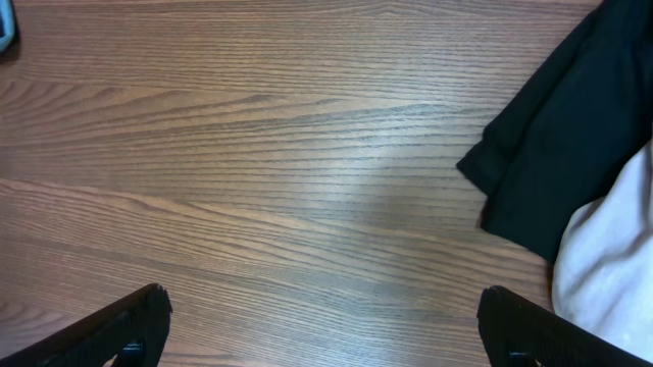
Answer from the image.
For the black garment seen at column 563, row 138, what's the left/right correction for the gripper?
Centering the tool tip on the black garment seen at column 563, row 138 calls for a sideways translation of 0.191 m right.

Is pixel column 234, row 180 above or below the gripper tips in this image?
In the image, pixel column 234, row 180 is above the gripper tips.

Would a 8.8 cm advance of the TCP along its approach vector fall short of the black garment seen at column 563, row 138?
yep

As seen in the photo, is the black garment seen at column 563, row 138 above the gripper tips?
Yep.

